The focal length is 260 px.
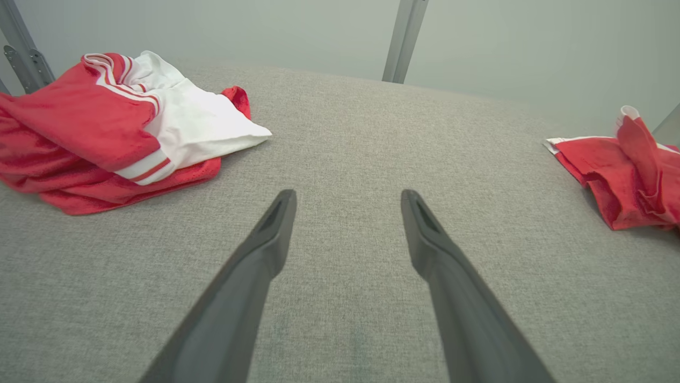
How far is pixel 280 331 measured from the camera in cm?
15.2

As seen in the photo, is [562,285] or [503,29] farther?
[503,29]

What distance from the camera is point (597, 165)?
276 mm

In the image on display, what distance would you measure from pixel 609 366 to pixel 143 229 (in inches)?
12.85

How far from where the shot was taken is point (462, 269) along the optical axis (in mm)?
74

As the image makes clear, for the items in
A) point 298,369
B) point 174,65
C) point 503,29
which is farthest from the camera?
point 503,29

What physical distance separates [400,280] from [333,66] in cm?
65.6

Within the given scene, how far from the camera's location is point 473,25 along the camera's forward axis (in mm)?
644

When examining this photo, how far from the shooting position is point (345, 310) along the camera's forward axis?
164mm

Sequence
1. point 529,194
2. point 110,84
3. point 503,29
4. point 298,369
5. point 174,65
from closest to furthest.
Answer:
point 298,369, point 110,84, point 529,194, point 174,65, point 503,29

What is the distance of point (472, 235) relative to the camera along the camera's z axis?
213mm

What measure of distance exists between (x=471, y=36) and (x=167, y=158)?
2.534 feet

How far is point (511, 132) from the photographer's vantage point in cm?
34.8

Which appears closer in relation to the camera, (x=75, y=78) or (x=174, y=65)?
(x=75, y=78)

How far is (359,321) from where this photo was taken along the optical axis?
0.16 m

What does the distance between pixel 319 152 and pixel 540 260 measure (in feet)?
0.68

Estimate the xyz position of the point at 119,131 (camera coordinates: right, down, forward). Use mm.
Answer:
(-141, -38, 162)

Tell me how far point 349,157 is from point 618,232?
26.8 cm

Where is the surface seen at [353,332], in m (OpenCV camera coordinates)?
(0.008, 0.084, 0.158)

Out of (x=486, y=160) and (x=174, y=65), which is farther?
(x=174, y=65)

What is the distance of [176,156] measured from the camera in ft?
0.62

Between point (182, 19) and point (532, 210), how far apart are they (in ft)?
2.52

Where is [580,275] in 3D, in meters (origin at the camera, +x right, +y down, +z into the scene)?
(0.191, 0.067, 0.203)
